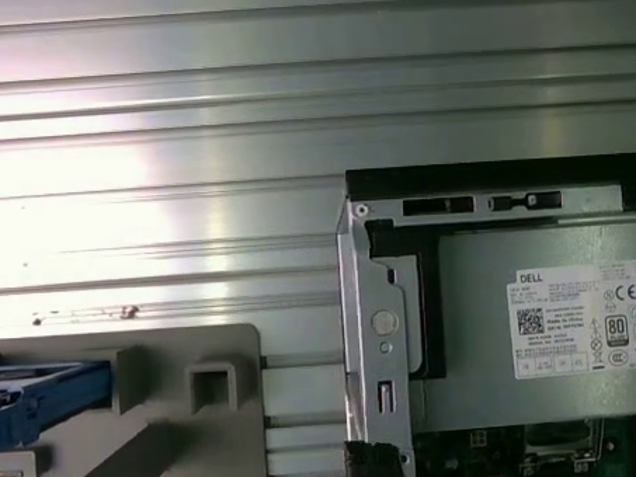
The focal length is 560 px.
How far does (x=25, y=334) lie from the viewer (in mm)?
375

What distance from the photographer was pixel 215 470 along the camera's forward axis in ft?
1.179

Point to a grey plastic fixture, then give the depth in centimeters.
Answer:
[169, 460], 35.8 centimeters

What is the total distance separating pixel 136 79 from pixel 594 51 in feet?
1.039

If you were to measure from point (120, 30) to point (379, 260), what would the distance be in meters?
0.289

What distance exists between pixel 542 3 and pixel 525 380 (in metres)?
0.290

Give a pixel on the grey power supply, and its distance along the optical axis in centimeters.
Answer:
(560, 331), 21.3 centimeters

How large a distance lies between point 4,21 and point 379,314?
1.163 feet

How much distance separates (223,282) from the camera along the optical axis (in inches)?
14.75

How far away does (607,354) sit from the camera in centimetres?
21.3

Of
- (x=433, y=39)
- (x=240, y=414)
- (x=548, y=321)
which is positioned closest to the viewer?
(x=548, y=321)

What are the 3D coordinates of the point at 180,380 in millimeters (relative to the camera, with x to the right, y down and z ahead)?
(-90, 94, 364)

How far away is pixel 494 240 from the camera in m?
0.215

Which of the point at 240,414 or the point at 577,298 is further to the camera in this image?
the point at 240,414

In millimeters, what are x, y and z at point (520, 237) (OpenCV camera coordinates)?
(79, 0, 215)

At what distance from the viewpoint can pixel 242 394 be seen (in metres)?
0.341

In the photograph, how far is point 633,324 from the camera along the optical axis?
21.3cm

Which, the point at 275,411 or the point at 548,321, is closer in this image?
the point at 548,321

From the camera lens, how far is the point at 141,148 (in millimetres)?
383
